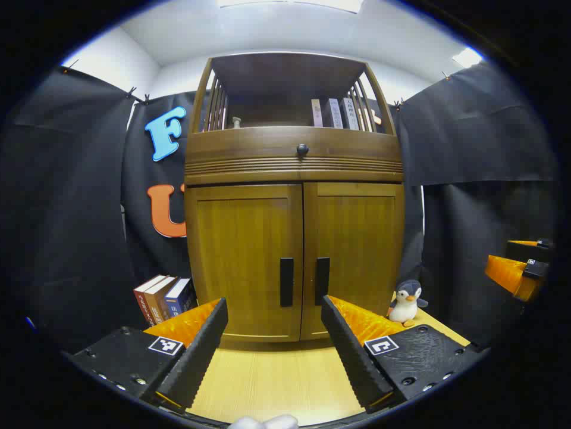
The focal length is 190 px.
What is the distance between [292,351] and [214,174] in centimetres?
64.3

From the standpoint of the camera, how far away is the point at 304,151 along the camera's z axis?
15.21 inches

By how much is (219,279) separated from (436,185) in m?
1.192

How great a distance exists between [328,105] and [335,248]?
60.1 cm

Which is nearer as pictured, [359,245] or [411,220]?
[359,245]

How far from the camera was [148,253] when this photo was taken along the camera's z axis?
78.1 centimetres

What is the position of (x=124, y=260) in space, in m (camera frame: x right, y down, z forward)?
(-0.781, 0.249, 0.652)

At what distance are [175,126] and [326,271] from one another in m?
1.010

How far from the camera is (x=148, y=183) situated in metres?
0.771

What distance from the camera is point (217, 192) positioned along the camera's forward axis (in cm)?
39.6

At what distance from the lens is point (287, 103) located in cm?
73.5

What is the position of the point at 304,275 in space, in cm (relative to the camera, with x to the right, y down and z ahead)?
(4.6, 16.2, 42.5)

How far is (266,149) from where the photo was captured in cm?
39.6

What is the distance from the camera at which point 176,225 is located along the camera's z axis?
81.1 centimetres

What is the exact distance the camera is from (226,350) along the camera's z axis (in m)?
0.461

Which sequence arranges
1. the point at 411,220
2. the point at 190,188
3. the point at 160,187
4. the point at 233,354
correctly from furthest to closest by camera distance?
the point at 411,220 → the point at 160,187 → the point at 233,354 → the point at 190,188

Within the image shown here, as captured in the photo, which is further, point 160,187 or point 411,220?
point 411,220
